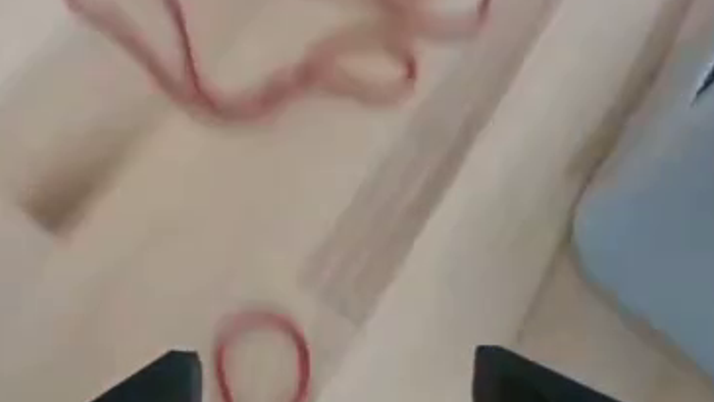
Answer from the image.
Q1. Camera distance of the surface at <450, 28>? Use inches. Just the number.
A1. 10.0

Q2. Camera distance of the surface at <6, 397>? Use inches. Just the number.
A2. 6.6

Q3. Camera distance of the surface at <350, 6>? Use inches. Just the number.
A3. 9.7

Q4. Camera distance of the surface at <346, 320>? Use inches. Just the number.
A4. 8.0

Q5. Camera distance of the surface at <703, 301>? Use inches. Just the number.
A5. 7.9

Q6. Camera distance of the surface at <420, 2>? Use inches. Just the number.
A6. 10.1

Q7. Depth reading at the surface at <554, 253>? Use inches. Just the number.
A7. 9.2

